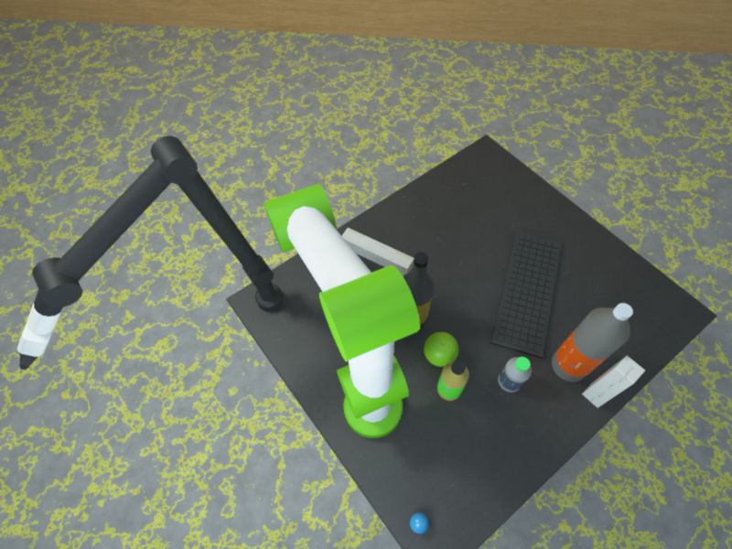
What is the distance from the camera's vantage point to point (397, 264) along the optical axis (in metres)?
1.31

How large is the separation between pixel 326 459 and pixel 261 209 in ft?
4.12

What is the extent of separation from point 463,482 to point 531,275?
0.57 meters

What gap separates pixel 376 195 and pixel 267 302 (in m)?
1.33

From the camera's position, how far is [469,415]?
1.15 m

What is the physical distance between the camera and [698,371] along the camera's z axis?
1975 millimetres

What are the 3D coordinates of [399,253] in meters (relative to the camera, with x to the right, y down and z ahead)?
(0.091, -0.056, 1.321)

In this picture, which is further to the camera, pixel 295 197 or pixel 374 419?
pixel 374 419

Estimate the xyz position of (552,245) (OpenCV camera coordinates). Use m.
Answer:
(0.524, -0.081, 1.363)

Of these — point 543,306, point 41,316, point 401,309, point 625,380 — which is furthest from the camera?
point 543,306

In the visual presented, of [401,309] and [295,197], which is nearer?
[401,309]

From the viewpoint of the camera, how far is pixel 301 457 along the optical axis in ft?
6.05

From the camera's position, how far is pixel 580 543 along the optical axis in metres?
1.68

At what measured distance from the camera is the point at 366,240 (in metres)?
1.35

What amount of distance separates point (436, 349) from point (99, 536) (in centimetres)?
146.5

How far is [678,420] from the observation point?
1.88 metres

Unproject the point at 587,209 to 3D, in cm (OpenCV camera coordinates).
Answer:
(109.9, -32.4, 239.7)

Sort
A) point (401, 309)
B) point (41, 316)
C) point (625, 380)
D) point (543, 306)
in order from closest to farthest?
1. point (401, 309)
2. point (41, 316)
3. point (625, 380)
4. point (543, 306)

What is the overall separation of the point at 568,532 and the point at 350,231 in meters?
1.32

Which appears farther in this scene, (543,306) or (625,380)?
(543,306)

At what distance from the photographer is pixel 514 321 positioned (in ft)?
4.10

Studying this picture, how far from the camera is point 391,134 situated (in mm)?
2685

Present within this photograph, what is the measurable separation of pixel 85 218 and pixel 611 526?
266.4 cm
